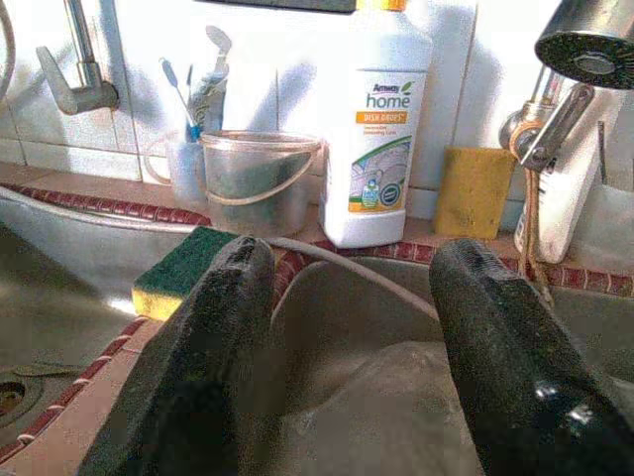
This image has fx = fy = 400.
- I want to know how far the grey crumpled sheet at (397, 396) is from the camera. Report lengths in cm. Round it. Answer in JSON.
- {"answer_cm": 34}
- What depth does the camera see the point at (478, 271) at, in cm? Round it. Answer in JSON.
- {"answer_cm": 8}
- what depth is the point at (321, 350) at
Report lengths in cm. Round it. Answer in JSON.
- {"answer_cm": 40}
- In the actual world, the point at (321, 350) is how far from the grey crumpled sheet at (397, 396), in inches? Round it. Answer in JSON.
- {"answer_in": 4}
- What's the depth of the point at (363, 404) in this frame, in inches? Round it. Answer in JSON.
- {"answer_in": 13}
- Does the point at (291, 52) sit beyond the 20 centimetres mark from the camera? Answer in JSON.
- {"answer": true}
